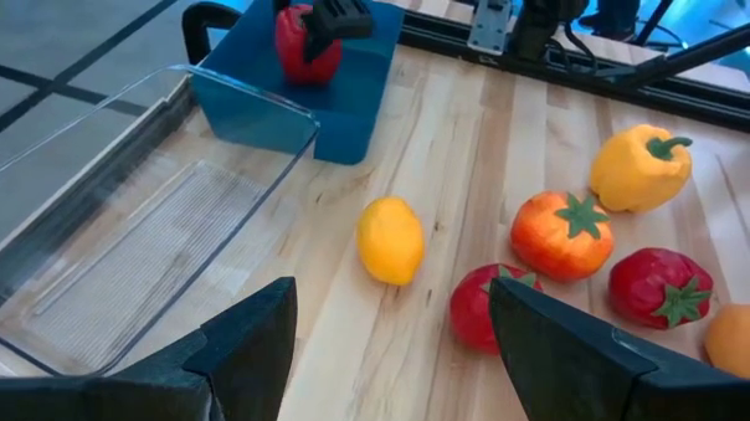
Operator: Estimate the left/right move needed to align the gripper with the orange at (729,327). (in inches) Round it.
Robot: About 11 inches right.
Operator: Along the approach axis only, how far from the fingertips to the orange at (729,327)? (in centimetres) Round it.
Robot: I'd say 17 centimetres.
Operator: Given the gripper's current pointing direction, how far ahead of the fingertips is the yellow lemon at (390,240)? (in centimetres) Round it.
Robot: That'd be 20 centimetres.
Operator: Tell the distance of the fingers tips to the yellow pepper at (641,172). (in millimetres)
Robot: 375 millimetres.
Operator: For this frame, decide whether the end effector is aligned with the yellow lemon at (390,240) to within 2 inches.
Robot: no
